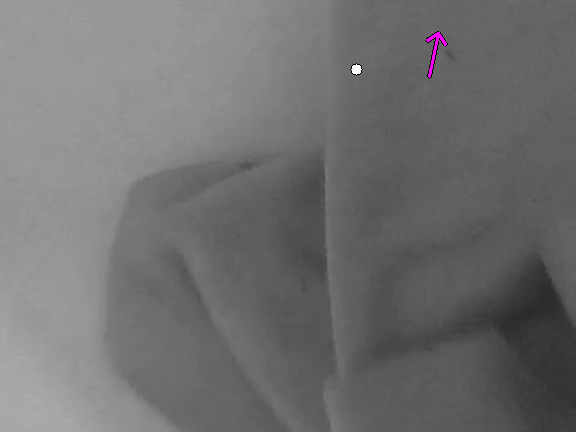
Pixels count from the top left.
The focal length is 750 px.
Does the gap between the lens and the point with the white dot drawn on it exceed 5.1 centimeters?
yes
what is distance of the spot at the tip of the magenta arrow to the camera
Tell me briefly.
I'd estimate 11.5 centimeters.
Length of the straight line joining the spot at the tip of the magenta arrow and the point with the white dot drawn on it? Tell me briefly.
Looks like 1.4 centimeters.
